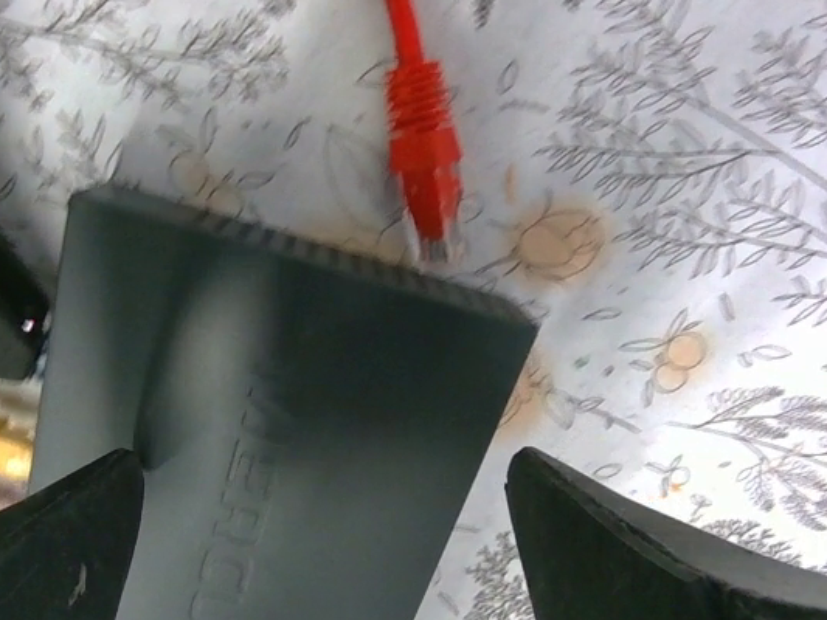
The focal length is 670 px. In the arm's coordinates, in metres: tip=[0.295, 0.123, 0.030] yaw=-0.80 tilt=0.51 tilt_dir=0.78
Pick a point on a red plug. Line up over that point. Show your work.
Red plug: pixel (424, 138)
Going straight down, the gripper lands at: (324, 457)
Gap right in the image ≈ 0.022 m
Gap up in the image ≈ 0.067 m
Image right, in the arm's axes = (cos(yaw), sin(yaw)) = (cos(-0.80), sin(-0.80)) = (0.697, -0.717)
Image up, in the arm's axes = (-sin(yaw), cos(yaw)) = (0.717, 0.697)
Move = gap right · image right + gap up · image up = 0.022 · (0.697, -0.717) + 0.067 · (0.717, 0.697) = (0.063, 0.031) m
Goal = tip + move = (0.295, 0.123) + (0.063, 0.031) = (0.358, 0.154) m
Distance to move = √(0.063² + 0.031²) = 0.070 m
Lined up to begin with (within 0.02 m)? 0.070 ≥ 0.02, so no
